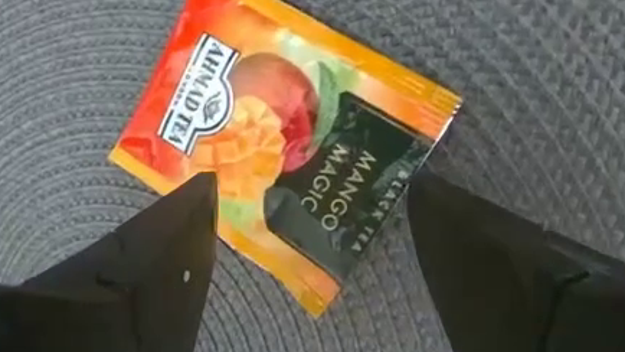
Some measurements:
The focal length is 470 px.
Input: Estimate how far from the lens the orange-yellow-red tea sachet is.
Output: Roughly 120 millimetres
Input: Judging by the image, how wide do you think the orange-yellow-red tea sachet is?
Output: Roughly 73 millimetres
